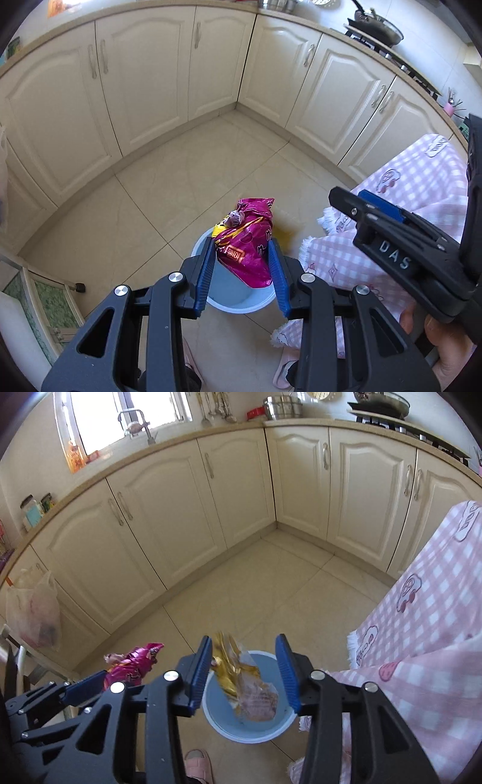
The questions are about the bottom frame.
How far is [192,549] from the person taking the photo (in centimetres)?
95.5

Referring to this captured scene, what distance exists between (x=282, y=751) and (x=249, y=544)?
3.830ft

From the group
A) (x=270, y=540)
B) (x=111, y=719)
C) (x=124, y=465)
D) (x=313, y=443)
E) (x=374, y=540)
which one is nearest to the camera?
(x=111, y=719)

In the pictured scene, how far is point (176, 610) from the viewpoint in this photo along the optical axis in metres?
0.969

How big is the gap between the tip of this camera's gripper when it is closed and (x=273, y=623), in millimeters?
717

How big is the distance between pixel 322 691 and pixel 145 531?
0.874 metres

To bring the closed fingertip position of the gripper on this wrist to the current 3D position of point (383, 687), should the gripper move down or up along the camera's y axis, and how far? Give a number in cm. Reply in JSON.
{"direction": "down", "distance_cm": 3.7}

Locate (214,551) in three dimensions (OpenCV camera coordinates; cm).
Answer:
(-16.6, -25.0, 106.1)

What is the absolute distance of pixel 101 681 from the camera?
11.5 cm

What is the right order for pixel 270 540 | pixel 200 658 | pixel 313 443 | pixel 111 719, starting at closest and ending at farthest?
pixel 111 719, pixel 200 658, pixel 313 443, pixel 270 540

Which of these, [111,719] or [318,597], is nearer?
[111,719]

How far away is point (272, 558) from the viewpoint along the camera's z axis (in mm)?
1110

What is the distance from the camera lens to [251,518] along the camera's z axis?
1103 millimetres

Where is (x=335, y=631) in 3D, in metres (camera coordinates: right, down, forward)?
(0.411, 0.168, 0.736)

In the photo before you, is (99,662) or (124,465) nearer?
(124,465)

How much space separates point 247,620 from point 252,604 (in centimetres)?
9.3

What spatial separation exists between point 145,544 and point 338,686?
0.891 m

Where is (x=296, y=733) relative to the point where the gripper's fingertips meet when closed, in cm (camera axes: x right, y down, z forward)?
(18.8, 45.9, 37.0)

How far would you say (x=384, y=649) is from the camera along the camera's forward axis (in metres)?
0.200

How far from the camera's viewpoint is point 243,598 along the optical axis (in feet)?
3.119

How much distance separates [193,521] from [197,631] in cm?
54.8

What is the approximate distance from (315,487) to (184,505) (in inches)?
27.05

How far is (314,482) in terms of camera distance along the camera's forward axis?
813 mm

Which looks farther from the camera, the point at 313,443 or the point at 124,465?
the point at 313,443

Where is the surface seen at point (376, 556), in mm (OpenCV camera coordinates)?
(711, -198, 782)

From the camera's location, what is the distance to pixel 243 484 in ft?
3.004

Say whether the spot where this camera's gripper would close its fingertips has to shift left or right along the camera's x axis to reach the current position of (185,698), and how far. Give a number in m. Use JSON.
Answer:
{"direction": "left", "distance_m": 0.025}
